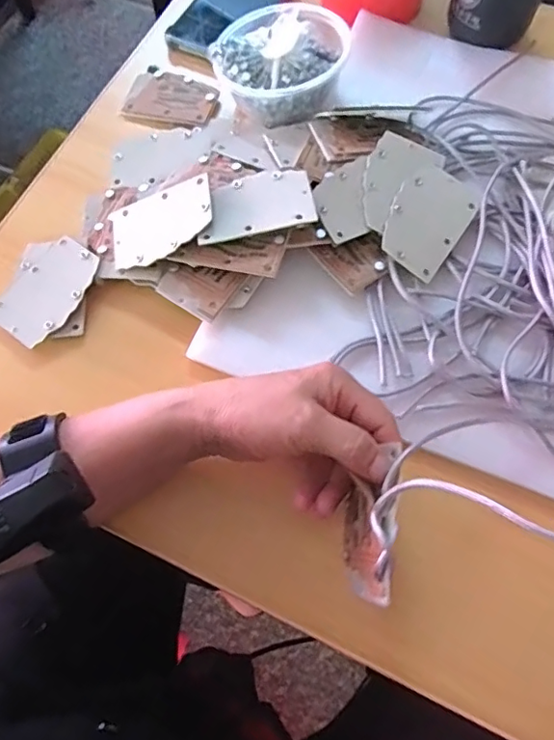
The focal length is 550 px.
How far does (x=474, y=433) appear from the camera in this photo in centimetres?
35.1

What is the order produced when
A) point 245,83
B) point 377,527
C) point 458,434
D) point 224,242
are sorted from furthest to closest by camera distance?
point 245,83 > point 224,242 > point 458,434 > point 377,527

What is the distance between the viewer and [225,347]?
1.285 ft

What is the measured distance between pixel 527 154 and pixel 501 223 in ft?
0.221

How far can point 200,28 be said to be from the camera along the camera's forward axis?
1.756 feet

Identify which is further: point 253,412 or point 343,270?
point 343,270

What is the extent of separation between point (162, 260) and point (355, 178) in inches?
6.14

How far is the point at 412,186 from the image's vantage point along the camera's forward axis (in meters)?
0.411

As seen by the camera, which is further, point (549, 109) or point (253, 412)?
point (549, 109)

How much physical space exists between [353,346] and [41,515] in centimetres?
22.6

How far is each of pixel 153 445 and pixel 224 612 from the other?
78.5cm

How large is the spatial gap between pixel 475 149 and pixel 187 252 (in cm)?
24.4

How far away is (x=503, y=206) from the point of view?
1.366 feet

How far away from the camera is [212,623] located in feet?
3.224

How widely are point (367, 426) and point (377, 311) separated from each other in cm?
10.8

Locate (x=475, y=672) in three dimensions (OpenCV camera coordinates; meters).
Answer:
(0.111, 0.169, 0.309)

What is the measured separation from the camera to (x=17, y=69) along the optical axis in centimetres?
145.9

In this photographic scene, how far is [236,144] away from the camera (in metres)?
0.435

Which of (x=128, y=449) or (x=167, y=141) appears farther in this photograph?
(x=167, y=141)

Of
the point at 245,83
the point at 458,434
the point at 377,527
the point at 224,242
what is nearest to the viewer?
the point at 377,527

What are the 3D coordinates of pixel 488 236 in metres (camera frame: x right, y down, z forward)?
(0.157, -0.099, 0.411)

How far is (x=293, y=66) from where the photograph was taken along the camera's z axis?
43.2 cm

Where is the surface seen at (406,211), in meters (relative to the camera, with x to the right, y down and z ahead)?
(0.094, -0.116, 0.404)
